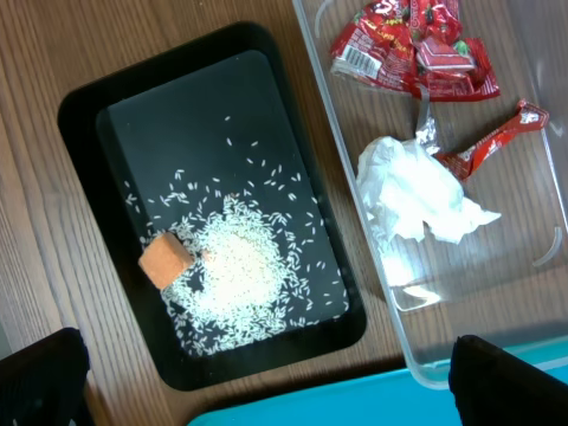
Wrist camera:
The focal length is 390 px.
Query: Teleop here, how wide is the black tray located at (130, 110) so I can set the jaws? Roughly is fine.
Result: 189mm.
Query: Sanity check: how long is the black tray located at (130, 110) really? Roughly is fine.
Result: 276mm.
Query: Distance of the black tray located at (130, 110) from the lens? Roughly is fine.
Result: 337mm.
